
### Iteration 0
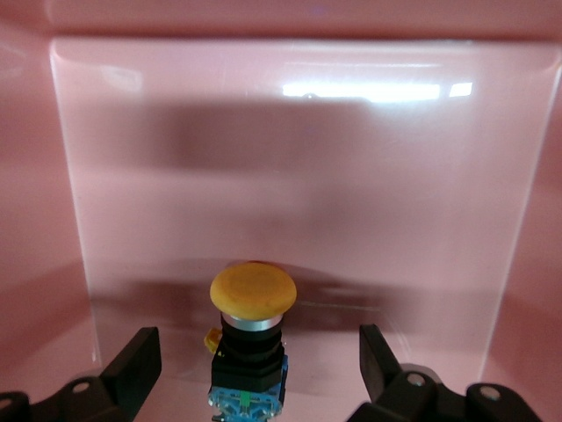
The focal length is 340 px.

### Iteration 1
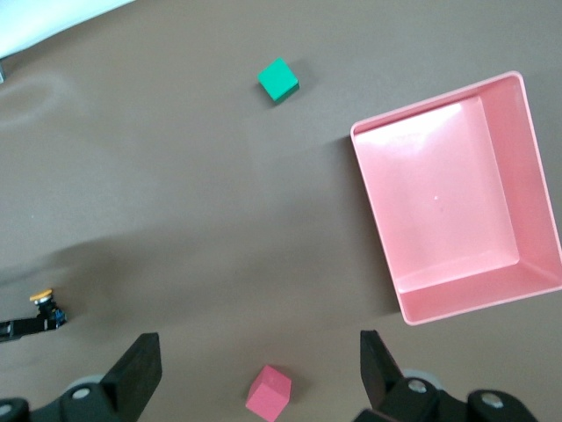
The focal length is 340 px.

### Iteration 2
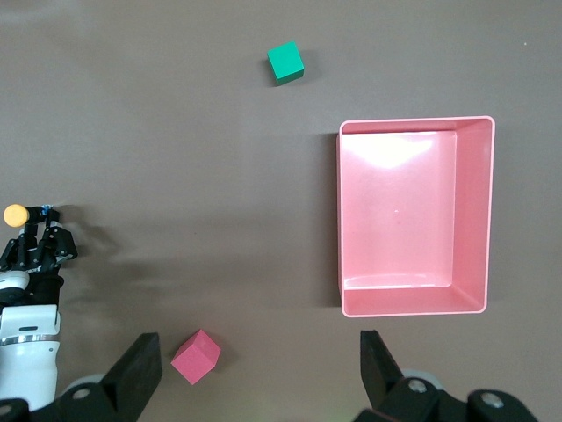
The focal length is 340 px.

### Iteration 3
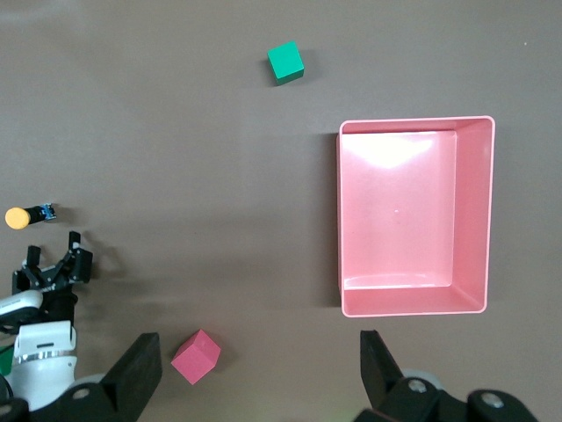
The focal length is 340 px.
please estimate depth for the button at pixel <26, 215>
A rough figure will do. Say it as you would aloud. Fifty-nine centimetres
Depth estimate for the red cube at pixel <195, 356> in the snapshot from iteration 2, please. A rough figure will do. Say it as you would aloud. Sixty-two centimetres
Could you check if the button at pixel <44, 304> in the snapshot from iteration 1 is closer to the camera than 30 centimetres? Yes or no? No
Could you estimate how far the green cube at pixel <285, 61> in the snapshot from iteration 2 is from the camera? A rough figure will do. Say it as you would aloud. Fifty-seven centimetres
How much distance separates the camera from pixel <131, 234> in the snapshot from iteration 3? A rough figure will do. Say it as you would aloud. Sixty-six centimetres
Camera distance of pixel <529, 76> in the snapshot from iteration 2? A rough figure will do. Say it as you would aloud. Sixty-one centimetres
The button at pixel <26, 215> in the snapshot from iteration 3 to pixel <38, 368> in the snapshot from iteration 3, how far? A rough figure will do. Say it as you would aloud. Twenty-seven centimetres
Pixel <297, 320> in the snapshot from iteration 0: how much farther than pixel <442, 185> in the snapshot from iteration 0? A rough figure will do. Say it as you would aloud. Three centimetres
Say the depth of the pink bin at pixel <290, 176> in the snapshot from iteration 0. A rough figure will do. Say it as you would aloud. Sixteen centimetres
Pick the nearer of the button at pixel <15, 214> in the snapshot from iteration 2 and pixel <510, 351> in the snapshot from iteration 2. The button at pixel <15, 214> in the snapshot from iteration 2
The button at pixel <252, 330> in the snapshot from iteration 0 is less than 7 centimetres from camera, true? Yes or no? No
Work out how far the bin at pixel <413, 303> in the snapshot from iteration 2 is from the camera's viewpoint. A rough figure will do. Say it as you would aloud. Sixty centimetres
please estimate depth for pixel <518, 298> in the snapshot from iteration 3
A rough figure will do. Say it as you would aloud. Sixty-six centimetres
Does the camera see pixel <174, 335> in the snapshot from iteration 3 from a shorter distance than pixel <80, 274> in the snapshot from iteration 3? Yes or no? No
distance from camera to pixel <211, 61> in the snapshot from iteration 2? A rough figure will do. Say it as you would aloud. Sixty-two centimetres
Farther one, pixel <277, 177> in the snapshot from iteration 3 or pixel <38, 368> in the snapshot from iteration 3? Pixel <277, 177> in the snapshot from iteration 3
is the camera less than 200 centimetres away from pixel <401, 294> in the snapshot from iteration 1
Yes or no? Yes
